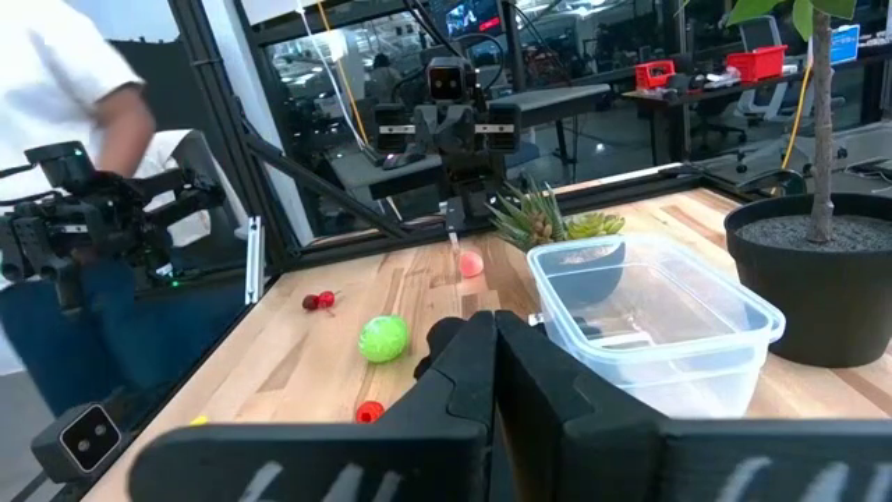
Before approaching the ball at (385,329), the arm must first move 3.2 inches left and 6.8 inches down.
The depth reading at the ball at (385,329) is 17.5 inches.
